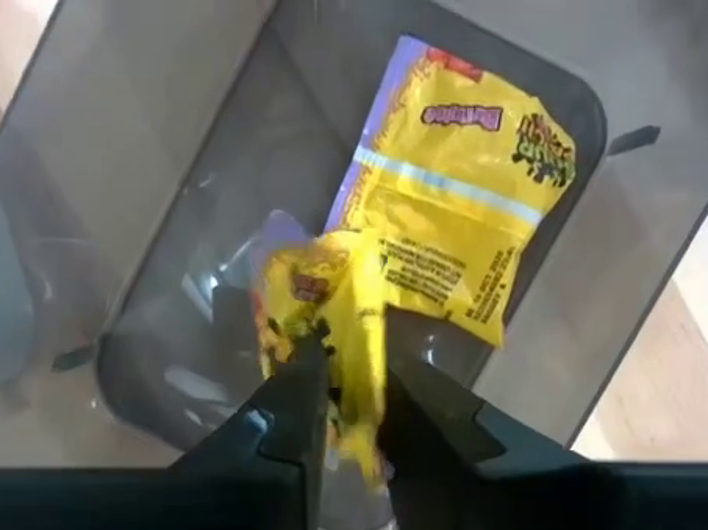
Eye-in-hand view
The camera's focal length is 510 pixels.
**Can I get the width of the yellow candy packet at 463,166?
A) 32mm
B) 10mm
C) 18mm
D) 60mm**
D

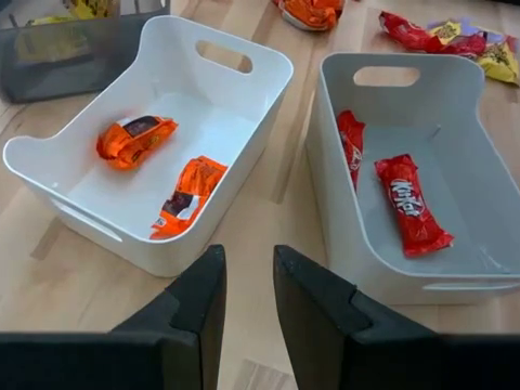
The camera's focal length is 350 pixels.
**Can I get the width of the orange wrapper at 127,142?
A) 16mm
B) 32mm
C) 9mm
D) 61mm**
B

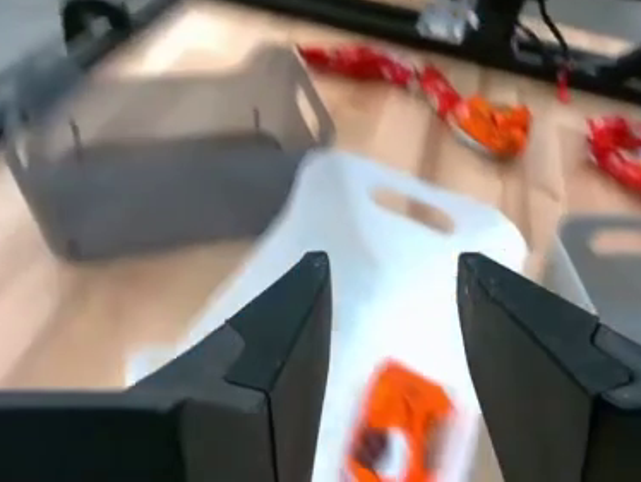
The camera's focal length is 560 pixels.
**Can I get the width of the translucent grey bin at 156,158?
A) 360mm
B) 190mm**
B

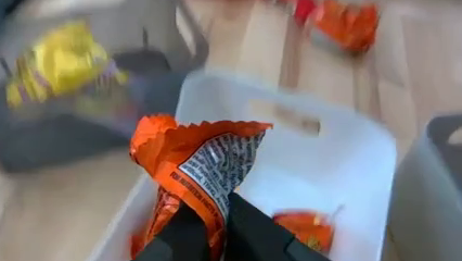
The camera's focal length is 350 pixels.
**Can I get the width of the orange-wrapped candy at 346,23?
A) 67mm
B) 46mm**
A

